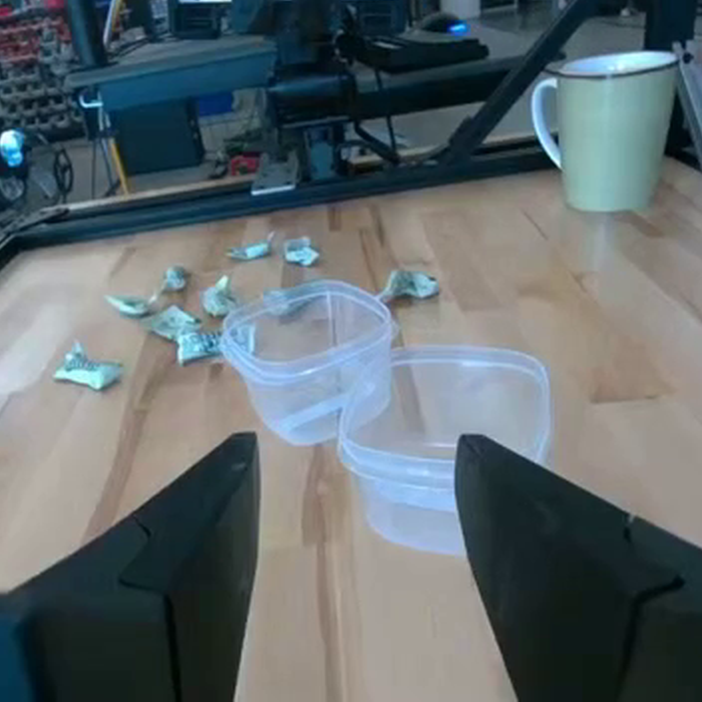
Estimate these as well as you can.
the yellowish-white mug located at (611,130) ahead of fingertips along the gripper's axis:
36.3 cm
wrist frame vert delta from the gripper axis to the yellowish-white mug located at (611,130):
4.6 cm up
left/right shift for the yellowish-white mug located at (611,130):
19.8 cm right
